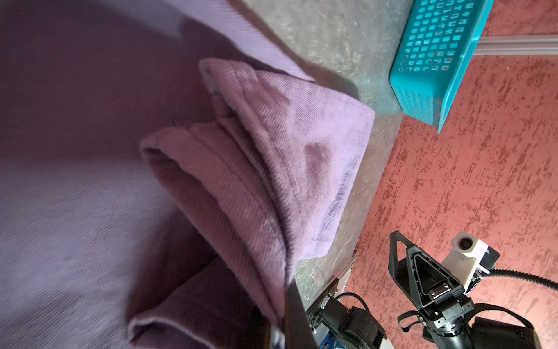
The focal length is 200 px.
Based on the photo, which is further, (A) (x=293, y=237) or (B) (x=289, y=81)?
(B) (x=289, y=81)

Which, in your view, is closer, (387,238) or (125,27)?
(125,27)

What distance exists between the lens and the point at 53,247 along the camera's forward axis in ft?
0.266

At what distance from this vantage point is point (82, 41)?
0.071m

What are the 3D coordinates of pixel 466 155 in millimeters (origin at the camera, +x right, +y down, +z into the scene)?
(592, -51, 609)

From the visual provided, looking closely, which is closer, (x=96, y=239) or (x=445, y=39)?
(x=96, y=239)

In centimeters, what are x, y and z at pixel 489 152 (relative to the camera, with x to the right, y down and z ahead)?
(63.0, -5.8, 57.9)

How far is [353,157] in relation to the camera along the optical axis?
303 millimetres

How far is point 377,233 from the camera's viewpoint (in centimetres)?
76.5

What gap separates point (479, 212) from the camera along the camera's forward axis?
591 millimetres

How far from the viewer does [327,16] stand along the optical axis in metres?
0.186

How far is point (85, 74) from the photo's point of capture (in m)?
0.074

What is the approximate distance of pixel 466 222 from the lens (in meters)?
0.608

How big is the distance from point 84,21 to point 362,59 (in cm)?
29.5

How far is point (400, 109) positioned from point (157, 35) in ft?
2.127

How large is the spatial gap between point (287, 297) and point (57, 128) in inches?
4.19

